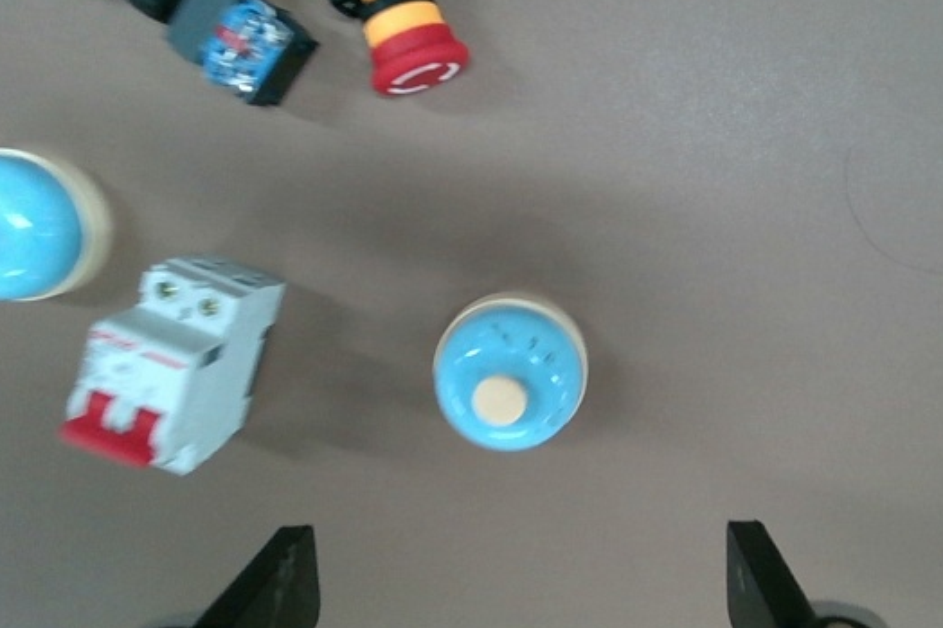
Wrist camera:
Which way should the end effector shift to line up with the glossy blue dome-shaped bell located at (49, 225), left or right?
left
gripper pushed 9 centimeters where it points... still short of the glossy blue dome-shaped bell located at (49, 225)?
Yep.
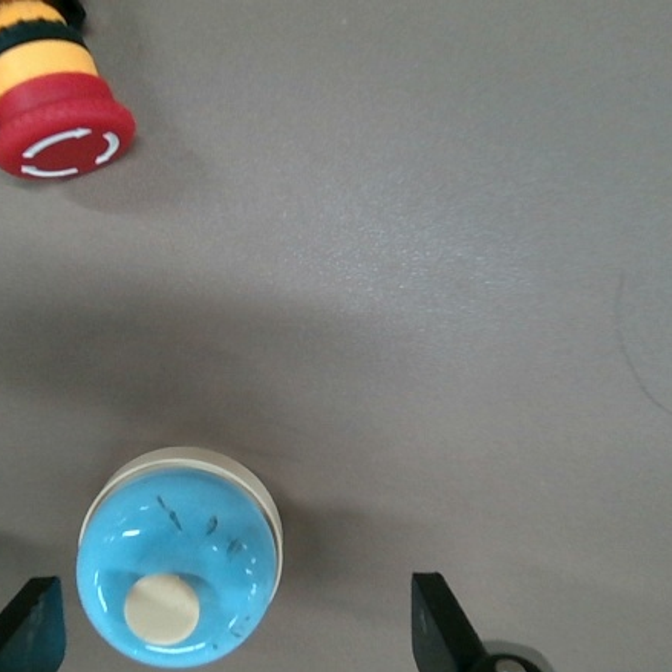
Which way should the end effector shift to line up with the glossy blue dome-shaped bell, left or right?
left
